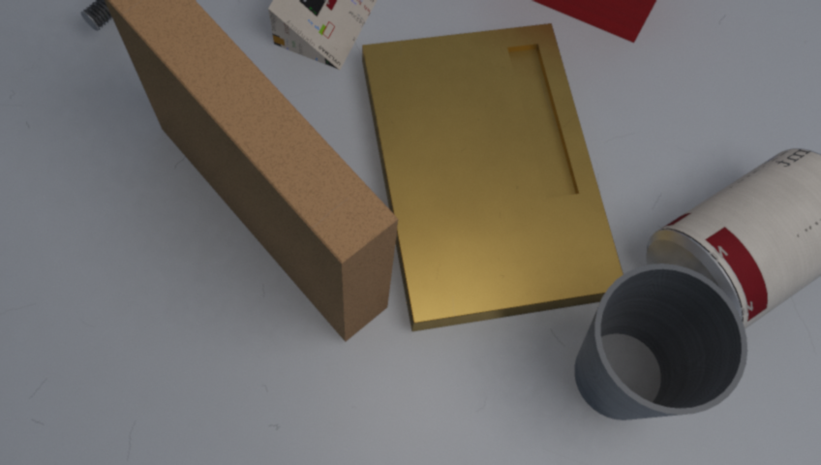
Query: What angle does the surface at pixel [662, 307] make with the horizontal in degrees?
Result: 82
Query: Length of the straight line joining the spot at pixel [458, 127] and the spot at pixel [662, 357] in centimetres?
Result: 19.0
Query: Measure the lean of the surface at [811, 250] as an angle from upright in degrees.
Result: 53
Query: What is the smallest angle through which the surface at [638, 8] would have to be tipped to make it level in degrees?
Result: 90
